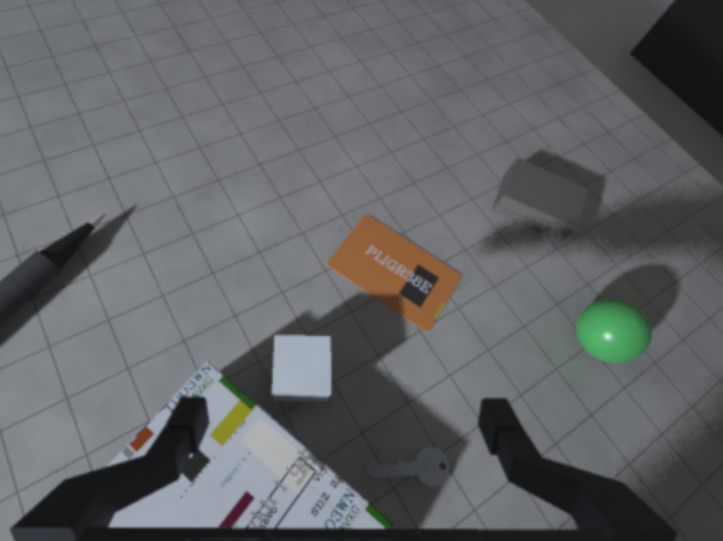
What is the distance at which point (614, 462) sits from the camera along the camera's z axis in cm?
27.5

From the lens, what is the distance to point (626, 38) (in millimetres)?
1886

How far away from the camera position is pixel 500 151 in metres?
0.37

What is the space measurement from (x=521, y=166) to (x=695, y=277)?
167 millimetres

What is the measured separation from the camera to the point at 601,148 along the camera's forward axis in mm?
395

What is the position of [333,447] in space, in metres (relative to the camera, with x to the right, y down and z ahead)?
(-0.018, 0.105, 0.249)

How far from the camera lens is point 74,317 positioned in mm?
253

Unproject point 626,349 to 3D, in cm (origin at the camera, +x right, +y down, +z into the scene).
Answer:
(16.6, 5.0, 27.1)

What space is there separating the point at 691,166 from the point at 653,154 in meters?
0.04

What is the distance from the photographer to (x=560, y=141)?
1.278ft

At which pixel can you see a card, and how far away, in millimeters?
[395,271], 304 millimeters

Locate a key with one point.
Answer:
(417,468)

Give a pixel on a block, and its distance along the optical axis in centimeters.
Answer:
[302,368], 23.3 centimeters

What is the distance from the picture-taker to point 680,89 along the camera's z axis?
174.1 cm

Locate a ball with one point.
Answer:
(614, 331)

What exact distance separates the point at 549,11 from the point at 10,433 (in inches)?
90.83

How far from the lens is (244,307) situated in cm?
27.4

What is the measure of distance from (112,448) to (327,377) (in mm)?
126
